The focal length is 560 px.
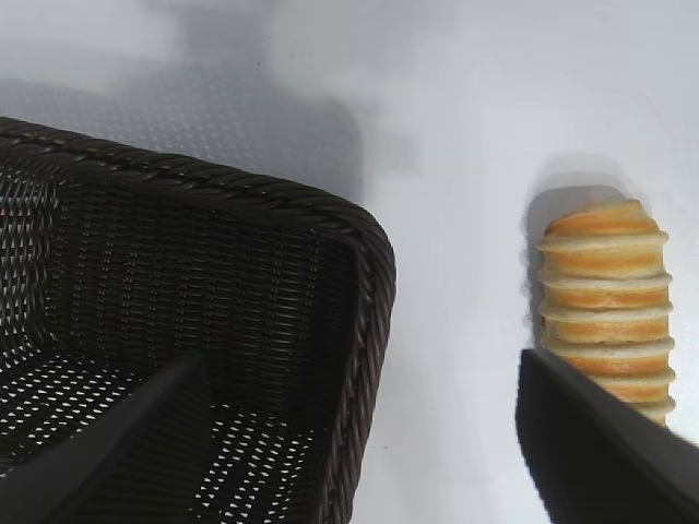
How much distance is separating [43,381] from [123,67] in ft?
0.700

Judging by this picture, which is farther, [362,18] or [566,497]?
[362,18]

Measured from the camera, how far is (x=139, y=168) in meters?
0.264

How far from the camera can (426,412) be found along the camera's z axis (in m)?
0.338

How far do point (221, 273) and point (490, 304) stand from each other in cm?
17.0

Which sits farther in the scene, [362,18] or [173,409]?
[362,18]

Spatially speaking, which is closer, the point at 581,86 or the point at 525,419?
the point at 525,419

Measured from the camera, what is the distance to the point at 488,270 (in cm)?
32.8

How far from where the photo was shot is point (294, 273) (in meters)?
0.350

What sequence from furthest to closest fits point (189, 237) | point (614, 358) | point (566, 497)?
point (189, 237) > point (614, 358) > point (566, 497)

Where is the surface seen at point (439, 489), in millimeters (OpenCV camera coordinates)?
(52, 144, 339)

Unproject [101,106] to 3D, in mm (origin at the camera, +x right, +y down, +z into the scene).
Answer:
(-169, -96, 379)

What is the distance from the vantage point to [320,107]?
34.6 cm

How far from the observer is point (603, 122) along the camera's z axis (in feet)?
1.024

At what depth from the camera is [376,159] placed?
0.339m

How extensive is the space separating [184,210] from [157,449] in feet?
0.937

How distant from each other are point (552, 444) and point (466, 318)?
23.0cm

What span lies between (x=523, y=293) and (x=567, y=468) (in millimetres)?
234

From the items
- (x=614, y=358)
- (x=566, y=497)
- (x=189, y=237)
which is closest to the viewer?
(x=566, y=497)

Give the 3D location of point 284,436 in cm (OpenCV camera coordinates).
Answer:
(-4.3, 11.7, 35.2)

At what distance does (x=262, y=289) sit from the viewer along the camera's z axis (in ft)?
1.166

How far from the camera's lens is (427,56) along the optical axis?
33.1cm

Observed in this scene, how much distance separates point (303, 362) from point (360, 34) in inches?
8.06
